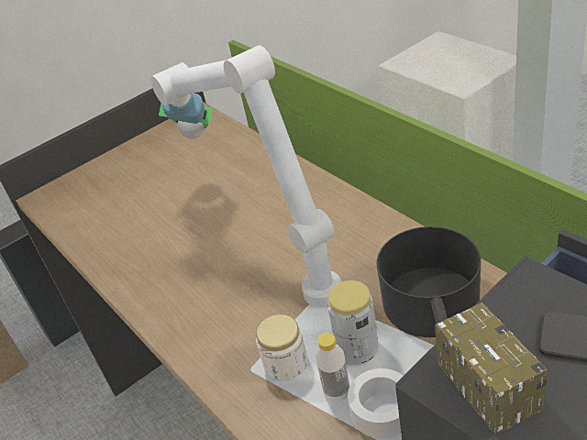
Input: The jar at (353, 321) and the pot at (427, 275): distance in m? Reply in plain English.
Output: About 0.29 m, straight-line.
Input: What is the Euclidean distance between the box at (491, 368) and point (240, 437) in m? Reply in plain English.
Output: The distance is about 0.59 m.
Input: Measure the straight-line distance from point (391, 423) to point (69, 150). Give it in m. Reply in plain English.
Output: About 1.28 m.
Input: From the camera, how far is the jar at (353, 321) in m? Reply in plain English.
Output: The camera is 1.28 m from the jar at (353, 321).
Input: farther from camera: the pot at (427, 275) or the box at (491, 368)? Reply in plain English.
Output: I think the pot.
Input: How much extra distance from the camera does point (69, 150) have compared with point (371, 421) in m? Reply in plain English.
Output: 0.83 m behind.
